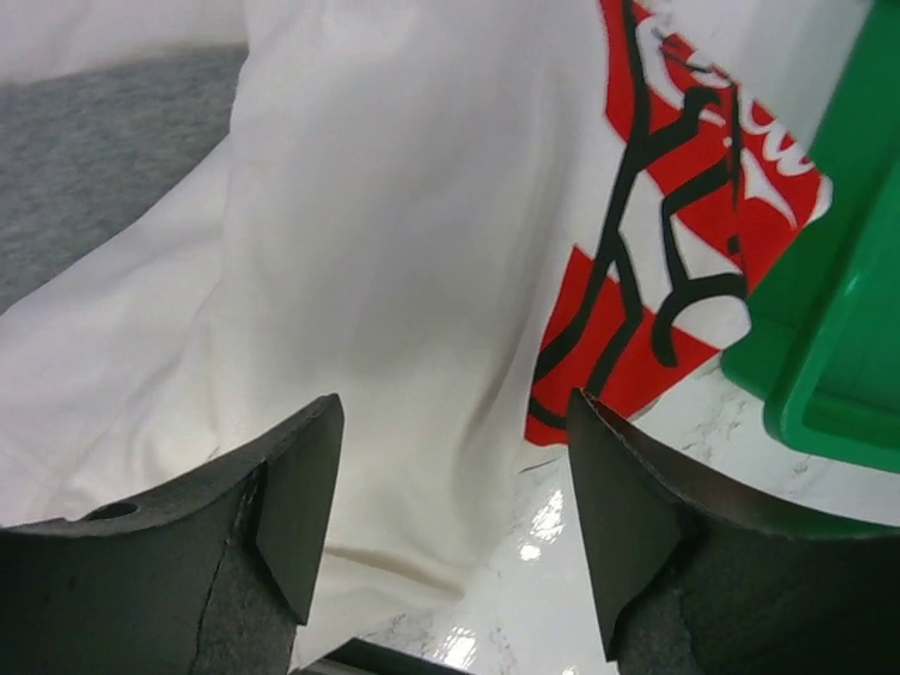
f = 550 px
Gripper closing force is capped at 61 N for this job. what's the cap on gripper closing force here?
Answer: It's capped at 61 N.
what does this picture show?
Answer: A wrist-camera view of two dark gripper fingers over crumpled white cloth with a bold red and black print, next to something green and plastic.
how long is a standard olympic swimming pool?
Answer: An Olympic swimming pool is 50 metres long.
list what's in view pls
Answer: White fabric with a red, black and white print, a grey fabric area, a green plastic object, a pale shiny surface and two dark gripper fingers.
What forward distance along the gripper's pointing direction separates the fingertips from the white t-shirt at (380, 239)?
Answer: The gripper's remaining advance to be level with the white t-shirt at (380, 239) is 47 mm.
